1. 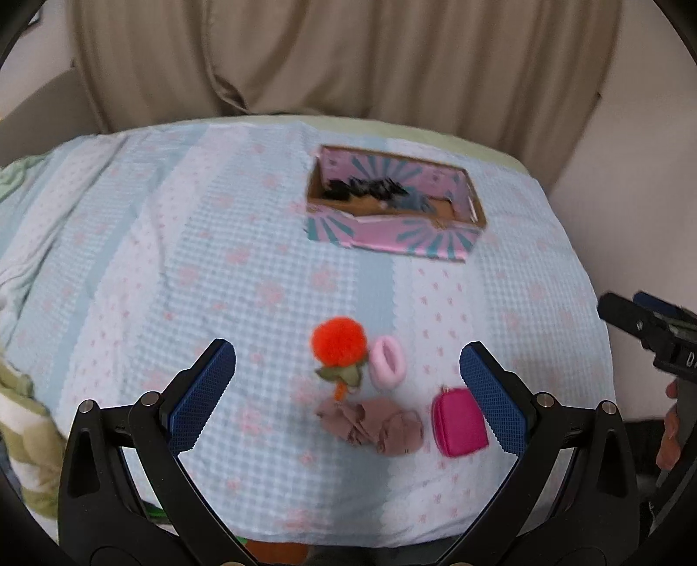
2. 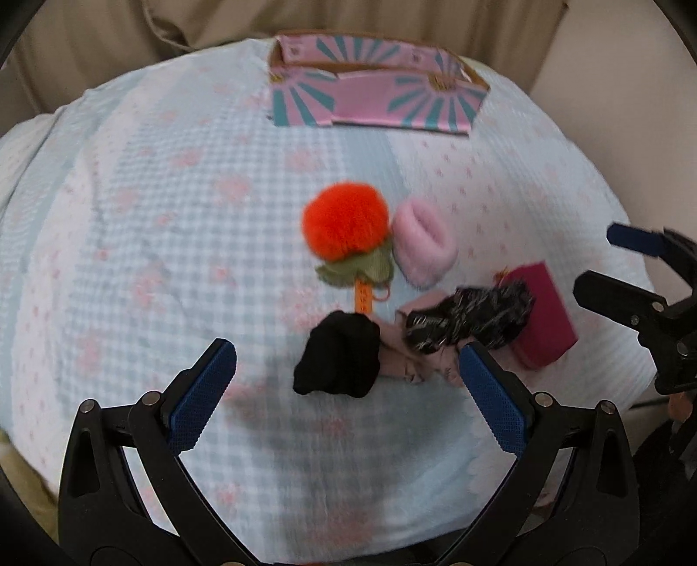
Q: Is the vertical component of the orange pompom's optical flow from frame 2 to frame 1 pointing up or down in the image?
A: down
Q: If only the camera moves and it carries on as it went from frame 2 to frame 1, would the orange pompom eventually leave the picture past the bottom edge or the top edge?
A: the bottom edge
